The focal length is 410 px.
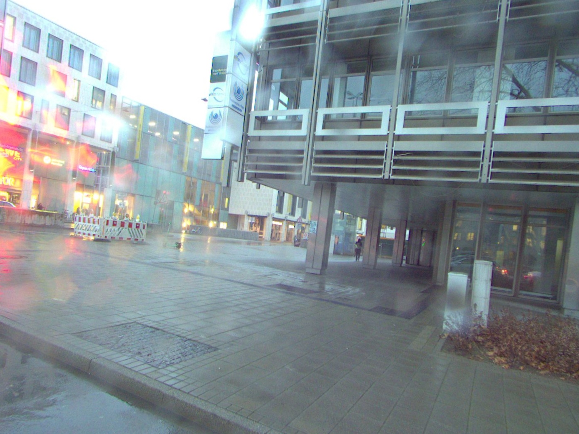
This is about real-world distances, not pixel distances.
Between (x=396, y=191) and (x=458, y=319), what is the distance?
8.06 metres

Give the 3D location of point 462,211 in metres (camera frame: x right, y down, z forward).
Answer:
(6.18, -0.16, 14.96)

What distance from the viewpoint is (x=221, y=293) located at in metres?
8.23

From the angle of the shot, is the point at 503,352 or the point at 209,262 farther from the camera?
the point at 209,262

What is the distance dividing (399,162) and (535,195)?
387cm

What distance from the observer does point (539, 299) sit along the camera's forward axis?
13.8 meters

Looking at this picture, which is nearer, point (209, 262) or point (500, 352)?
point (500, 352)

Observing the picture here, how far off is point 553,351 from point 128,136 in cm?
6038

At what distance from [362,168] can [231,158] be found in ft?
20.3

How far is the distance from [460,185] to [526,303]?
4.10 meters

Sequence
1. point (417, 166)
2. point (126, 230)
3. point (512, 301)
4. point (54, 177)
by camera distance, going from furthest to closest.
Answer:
point (54, 177) → point (126, 230) → point (512, 301) → point (417, 166)

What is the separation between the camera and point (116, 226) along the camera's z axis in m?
19.1

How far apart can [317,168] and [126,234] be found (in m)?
10.8

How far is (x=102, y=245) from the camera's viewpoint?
18707 mm

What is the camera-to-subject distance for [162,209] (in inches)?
796

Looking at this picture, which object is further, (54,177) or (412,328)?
(54,177)

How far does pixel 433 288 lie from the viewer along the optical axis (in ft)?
44.1

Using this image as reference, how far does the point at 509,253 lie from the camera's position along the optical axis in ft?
46.8

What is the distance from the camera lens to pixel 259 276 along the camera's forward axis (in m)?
12.1

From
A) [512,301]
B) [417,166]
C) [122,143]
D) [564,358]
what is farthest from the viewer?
[122,143]

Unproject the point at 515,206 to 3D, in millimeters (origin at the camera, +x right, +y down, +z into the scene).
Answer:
(7641, -319, 14296)

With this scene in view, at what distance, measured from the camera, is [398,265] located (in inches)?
1090

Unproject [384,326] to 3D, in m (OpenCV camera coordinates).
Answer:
(1.65, 1.85, 7.16)
